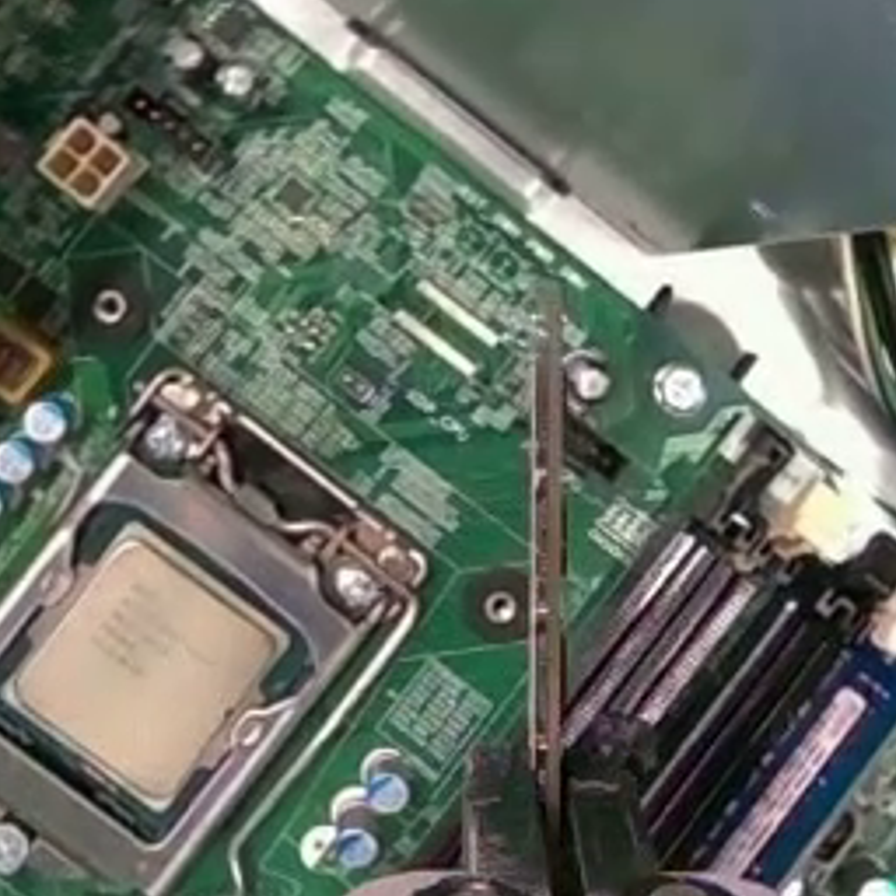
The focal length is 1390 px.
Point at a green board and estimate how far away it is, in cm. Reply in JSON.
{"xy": [295, 253], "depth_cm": 21.5}
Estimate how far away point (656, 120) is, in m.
0.150
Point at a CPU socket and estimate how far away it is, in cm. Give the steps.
Location: (145, 673)
Opposite edges: (40, 838), (310, 468)
Span in pixels = sqrt((310 - 40)**2 + (838 - 468)**2) = 458 px
True span ~ 6.8 cm
Distance = focal length * true span / span in pixels = 1390 * 6.8 / 458 = 20.6 cm
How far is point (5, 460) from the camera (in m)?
0.203
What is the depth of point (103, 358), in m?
0.212
